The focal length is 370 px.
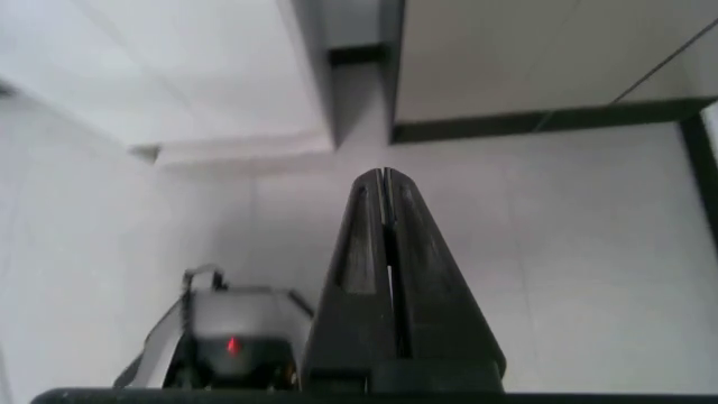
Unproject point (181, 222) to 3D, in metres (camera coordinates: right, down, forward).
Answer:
(-0.508, 0.073, 1.073)

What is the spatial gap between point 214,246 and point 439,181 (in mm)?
690

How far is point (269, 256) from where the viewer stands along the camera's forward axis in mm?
1058

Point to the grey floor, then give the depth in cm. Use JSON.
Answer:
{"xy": [561, 225], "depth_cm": 107.0}

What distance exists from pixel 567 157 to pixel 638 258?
0.36 m

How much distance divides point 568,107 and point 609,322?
628mm

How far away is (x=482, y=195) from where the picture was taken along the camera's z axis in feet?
3.55

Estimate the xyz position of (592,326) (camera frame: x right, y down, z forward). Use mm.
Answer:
(689, 367, 1021)

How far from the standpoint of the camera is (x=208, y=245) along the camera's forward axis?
1063 millimetres

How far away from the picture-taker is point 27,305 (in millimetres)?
1052

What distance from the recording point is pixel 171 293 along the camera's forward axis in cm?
104.3

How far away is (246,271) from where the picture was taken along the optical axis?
105.9cm

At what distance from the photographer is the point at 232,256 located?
1.06 metres

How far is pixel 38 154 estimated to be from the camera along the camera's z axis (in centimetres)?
112.4

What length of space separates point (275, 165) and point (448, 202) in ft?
1.74
